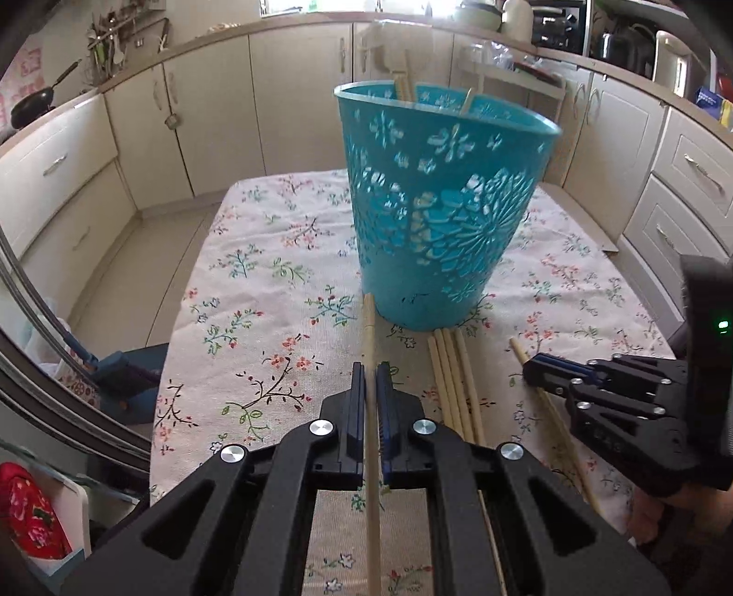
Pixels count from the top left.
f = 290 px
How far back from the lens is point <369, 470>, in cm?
10.7 centimeters
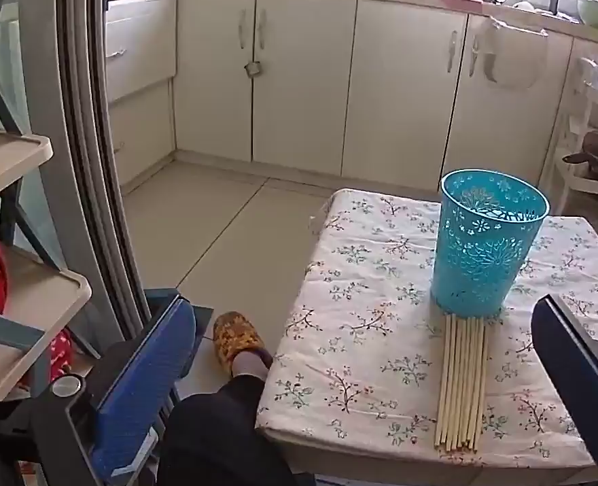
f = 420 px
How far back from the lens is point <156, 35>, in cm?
133.3 centimeters
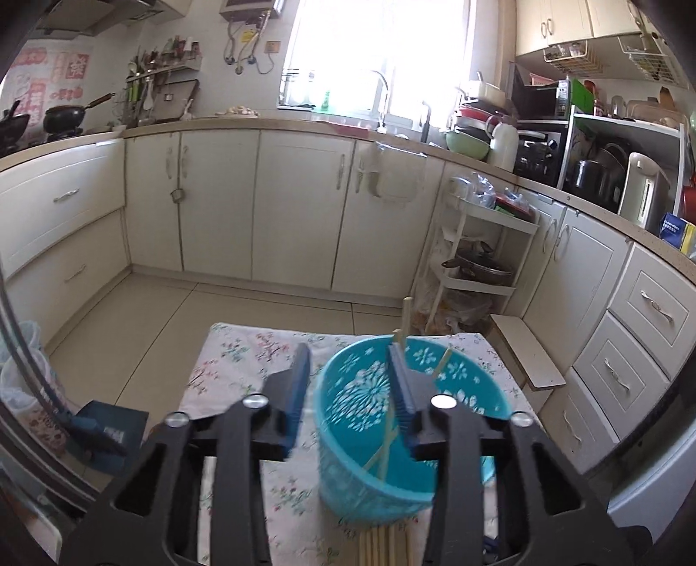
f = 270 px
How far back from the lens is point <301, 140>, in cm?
90.7 centimeters
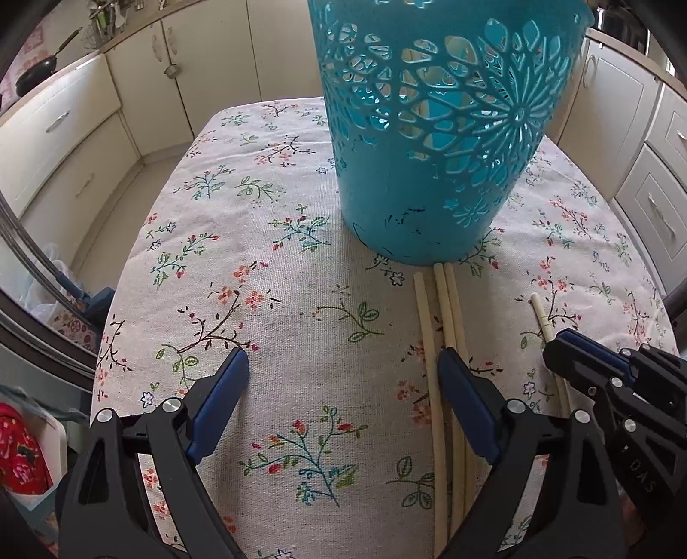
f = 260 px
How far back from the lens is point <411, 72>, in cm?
6.1 centimeters
